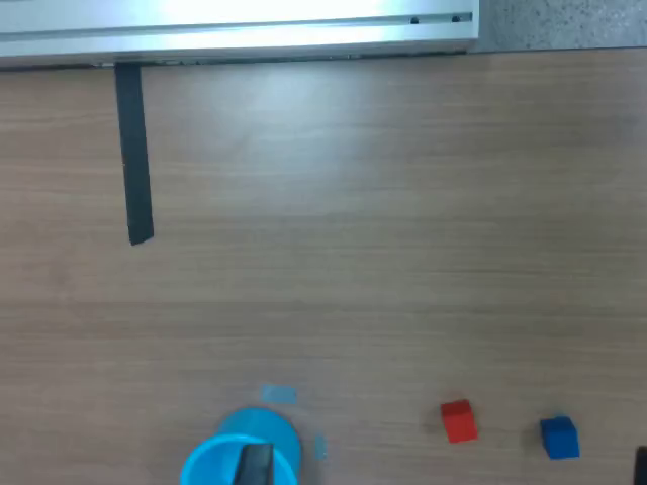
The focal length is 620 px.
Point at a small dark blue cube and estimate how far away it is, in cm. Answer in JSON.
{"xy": [560, 440], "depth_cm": 52.7}
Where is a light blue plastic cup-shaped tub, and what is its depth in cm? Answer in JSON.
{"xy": [212, 464], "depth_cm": 57.4}
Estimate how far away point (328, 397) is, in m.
0.572
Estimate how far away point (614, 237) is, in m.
0.520
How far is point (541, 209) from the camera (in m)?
0.523
